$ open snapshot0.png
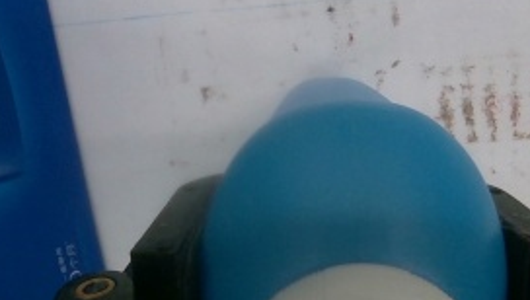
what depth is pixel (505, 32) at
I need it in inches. ~8.2 in
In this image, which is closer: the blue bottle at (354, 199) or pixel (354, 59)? The blue bottle at (354, 199)
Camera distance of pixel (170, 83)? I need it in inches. ~9.0 in
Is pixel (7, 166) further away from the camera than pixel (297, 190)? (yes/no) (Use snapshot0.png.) Yes
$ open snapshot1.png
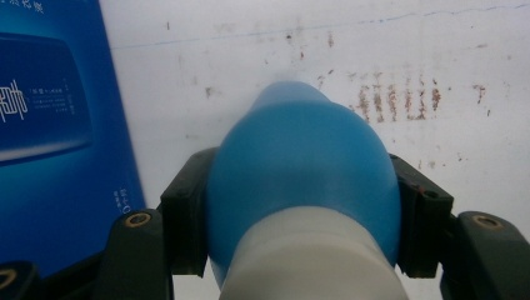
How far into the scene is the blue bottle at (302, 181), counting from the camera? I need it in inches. ~2.8 in
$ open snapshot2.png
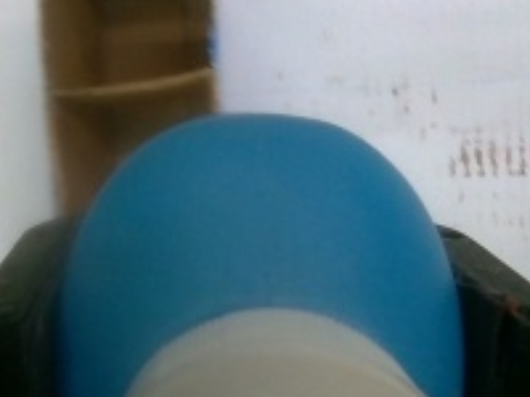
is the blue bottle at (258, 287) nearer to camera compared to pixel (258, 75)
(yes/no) Yes
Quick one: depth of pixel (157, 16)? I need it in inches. ~19.0 in
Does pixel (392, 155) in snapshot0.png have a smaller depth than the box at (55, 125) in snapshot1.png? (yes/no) Yes
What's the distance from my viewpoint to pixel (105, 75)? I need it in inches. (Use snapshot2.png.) ~18.9 in
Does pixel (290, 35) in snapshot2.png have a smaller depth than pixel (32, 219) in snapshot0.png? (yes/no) No
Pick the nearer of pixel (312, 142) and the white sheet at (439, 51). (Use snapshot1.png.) Pixel (312, 142)
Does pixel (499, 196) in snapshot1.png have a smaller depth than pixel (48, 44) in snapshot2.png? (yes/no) Yes
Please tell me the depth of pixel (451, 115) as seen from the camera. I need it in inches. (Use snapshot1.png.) ~8.7 in
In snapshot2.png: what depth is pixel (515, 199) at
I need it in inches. ~20.2 in
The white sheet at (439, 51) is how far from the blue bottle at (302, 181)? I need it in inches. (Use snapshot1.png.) ~8.0 in
